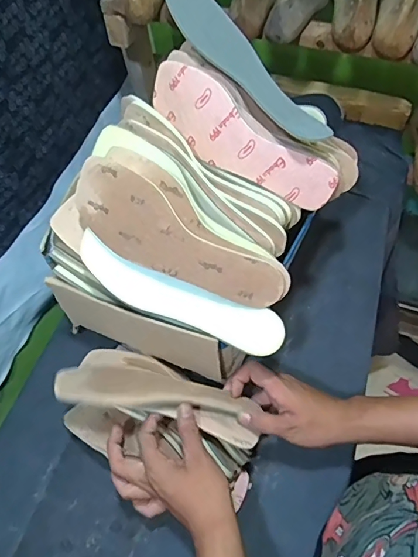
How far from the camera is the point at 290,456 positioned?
0.582 meters

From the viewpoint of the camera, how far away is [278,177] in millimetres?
511

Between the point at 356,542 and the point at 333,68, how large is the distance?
1.056 meters

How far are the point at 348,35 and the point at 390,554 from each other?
63.3cm

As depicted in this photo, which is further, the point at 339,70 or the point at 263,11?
the point at 339,70

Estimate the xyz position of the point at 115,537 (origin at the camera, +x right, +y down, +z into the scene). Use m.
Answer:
(-0.120, 0.331, 0.570)

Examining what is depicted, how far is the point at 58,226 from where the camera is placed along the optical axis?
0.507m

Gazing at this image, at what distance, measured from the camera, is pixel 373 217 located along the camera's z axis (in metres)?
0.752

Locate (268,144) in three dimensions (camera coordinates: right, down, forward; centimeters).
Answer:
(6.6, -14.8, 49.4)

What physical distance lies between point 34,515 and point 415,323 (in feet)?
3.291

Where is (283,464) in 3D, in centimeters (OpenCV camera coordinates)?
(9.7, 24.1, 57.8)

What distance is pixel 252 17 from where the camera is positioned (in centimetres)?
65.5

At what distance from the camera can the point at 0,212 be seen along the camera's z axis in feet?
2.535

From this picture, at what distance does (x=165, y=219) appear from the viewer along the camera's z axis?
1.471 ft

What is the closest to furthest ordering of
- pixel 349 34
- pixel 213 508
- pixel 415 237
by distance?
1. pixel 213 508
2. pixel 349 34
3. pixel 415 237

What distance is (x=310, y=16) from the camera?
673mm

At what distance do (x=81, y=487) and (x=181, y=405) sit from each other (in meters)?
0.220

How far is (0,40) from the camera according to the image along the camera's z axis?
0.658 metres

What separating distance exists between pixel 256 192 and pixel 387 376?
1.253 meters

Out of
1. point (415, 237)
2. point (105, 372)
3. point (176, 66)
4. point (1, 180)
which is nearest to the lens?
point (176, 66)

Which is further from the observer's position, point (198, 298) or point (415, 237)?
point (415, 237)

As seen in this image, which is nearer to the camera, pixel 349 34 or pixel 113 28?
pixel 349 34

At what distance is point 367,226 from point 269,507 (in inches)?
18.18
